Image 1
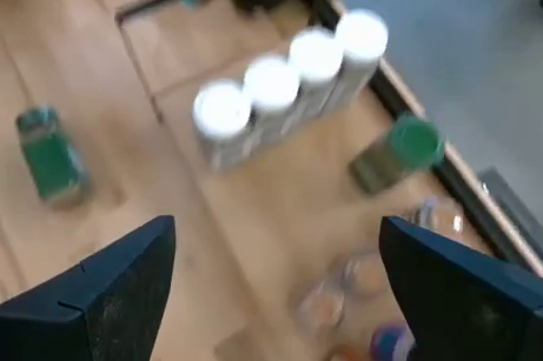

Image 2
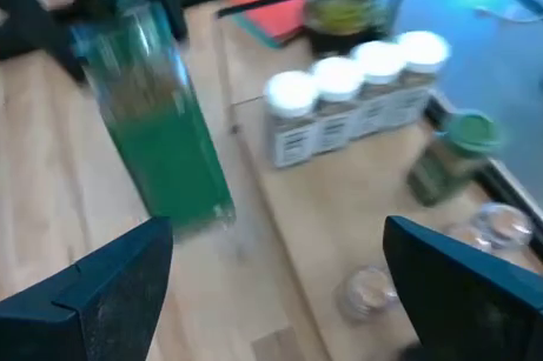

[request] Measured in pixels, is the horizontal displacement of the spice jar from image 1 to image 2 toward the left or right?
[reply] Right
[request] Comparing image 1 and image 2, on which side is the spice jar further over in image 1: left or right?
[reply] Left
